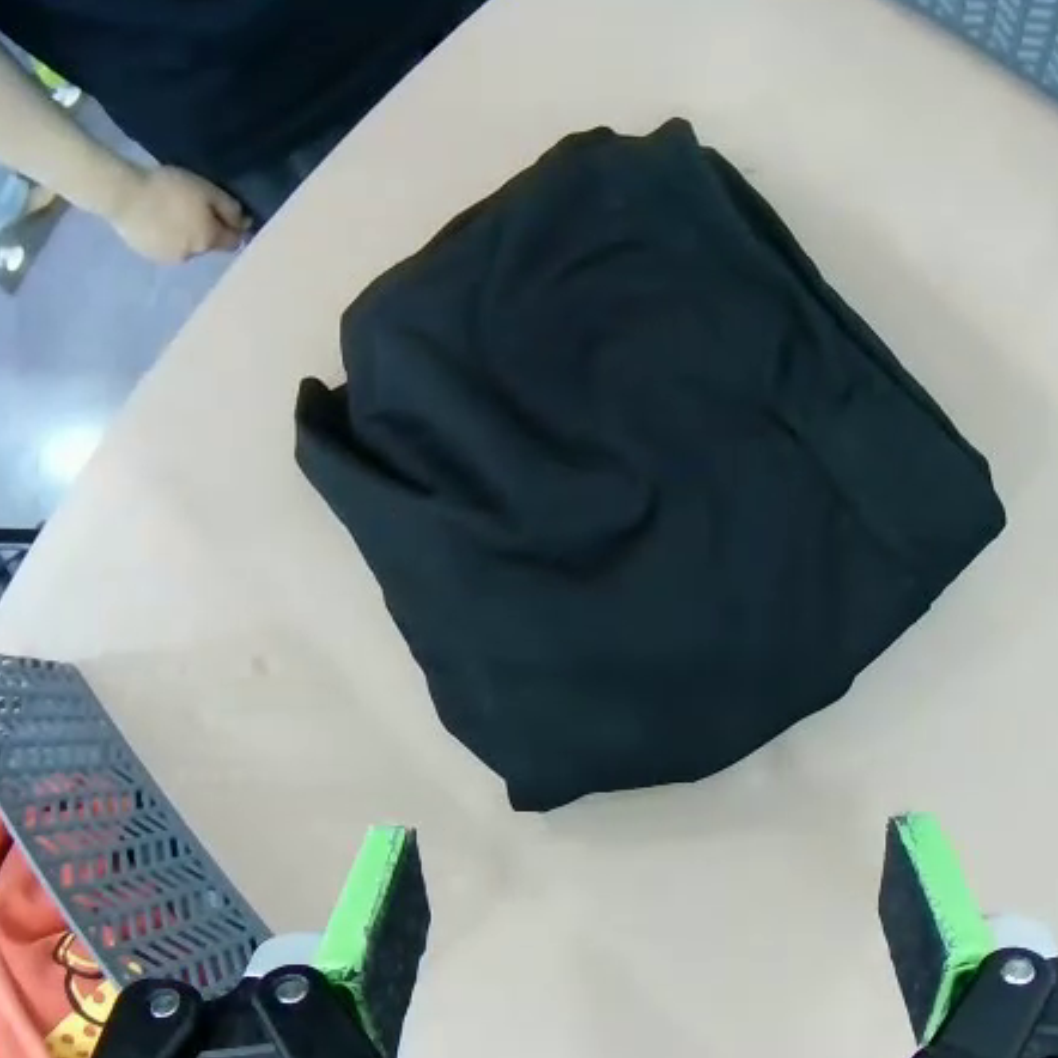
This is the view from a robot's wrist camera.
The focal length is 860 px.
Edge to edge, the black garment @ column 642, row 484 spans 230 mm.
